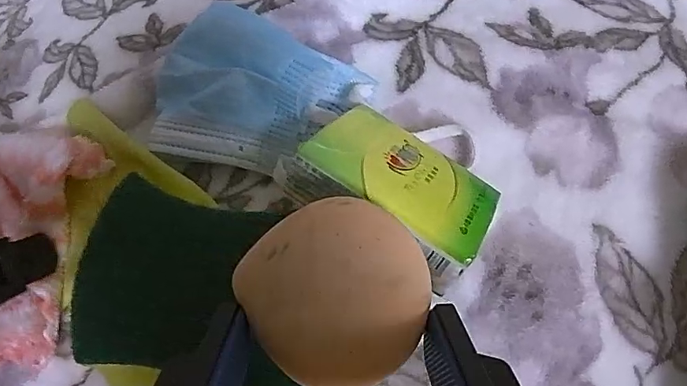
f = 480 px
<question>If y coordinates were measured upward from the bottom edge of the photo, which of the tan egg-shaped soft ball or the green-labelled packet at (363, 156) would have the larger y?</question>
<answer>The green-labelled packet</answer>
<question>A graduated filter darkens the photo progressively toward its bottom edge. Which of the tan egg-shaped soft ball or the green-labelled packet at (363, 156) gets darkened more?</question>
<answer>The tan egg-shaped soft ball</answer>
